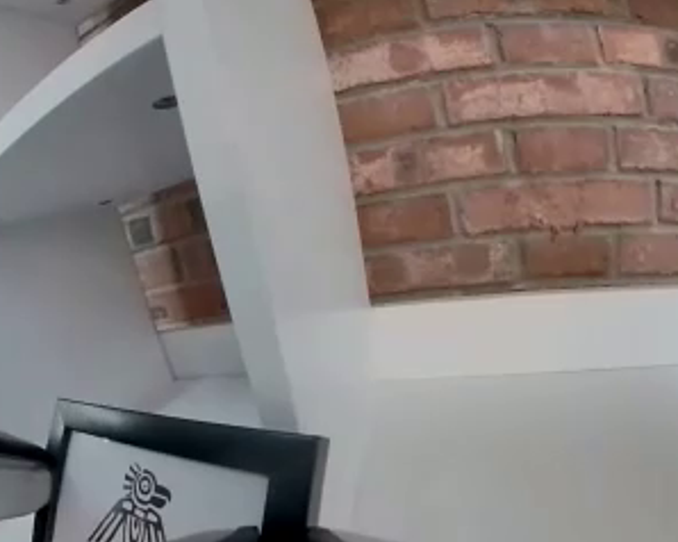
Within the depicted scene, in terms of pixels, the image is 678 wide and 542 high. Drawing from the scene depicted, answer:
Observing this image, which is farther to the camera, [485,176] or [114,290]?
[485,176]

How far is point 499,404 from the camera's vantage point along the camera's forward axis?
0.914 ft

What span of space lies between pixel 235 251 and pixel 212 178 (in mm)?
23

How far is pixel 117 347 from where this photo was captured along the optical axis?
326 mm

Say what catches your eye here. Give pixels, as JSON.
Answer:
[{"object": "white shelf", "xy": [640, 463]}]

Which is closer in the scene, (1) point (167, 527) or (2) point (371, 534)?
(1) point (167, 527)

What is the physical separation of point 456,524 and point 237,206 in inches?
7.86

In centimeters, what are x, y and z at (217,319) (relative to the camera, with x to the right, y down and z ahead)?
(-17.4, 6.6, 47.2)

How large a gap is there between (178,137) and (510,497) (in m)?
0.304

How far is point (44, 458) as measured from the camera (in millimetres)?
117

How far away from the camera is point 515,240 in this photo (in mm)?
387

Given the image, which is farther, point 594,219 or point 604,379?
point 594,219

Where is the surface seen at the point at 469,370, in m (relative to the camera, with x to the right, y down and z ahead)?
(0.134, 0.095, 0.334)

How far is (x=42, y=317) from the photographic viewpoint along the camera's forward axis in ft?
0.801

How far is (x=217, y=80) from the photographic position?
0.097m

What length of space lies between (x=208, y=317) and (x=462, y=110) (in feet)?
1.360

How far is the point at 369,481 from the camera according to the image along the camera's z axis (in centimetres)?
20.7

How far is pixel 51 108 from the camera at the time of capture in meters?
0.106
